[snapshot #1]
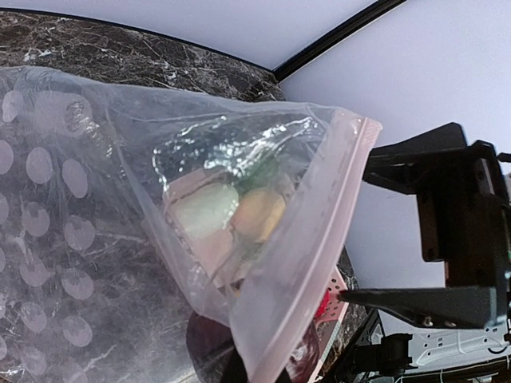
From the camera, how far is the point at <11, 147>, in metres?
0.218
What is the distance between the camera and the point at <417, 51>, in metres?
0.537
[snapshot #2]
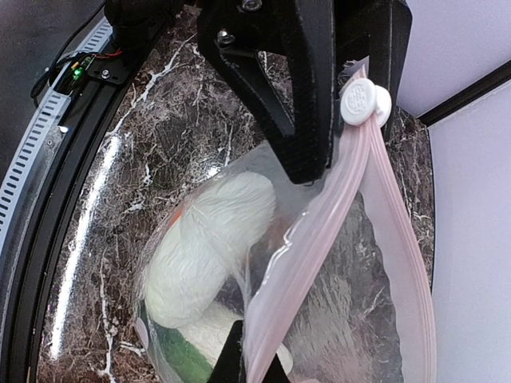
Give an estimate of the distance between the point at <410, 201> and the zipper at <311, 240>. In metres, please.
0.579
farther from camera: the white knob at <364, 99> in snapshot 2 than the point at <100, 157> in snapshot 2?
No.
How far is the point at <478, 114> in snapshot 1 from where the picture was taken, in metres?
0.464
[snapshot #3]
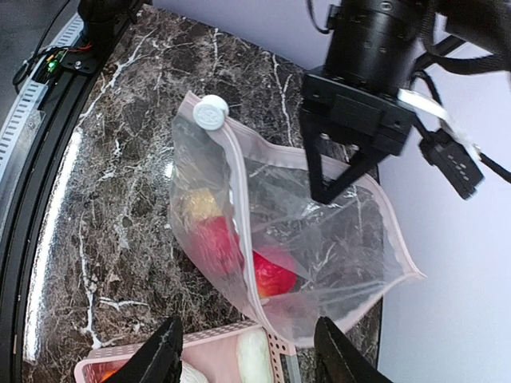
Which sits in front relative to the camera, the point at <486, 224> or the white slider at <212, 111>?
white slider at <212, 111>
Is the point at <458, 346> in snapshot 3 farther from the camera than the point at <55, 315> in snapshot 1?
Yes.
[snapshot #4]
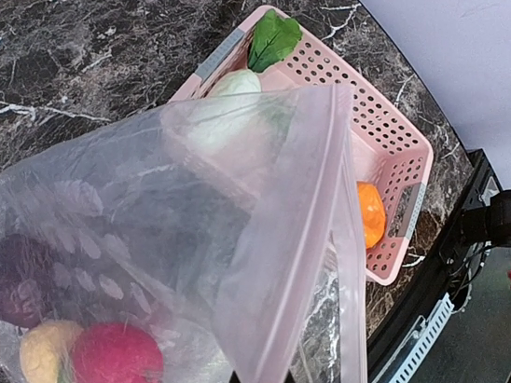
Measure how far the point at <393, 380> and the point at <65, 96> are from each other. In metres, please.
0.581
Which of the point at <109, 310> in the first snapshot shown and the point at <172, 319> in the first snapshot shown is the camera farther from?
point at <172, 319> in the first snapshot shown
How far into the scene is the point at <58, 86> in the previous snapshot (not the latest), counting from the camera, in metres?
0.374
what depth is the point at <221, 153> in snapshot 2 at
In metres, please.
0.412
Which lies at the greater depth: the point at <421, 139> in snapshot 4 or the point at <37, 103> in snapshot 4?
point at <421, 139> in snapshot 4
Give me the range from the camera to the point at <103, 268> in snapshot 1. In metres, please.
0.252
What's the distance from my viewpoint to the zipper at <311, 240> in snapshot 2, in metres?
0.072
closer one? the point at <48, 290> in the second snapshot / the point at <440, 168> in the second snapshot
point at <48, 290> in the second snapshot
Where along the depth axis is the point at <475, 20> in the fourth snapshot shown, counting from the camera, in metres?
0.436
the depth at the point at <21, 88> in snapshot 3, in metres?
0.338
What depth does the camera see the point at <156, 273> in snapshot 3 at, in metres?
0.378
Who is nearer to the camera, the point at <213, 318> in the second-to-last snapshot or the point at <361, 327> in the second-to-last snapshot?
point at <213, 318> in the second-to-last snapshot
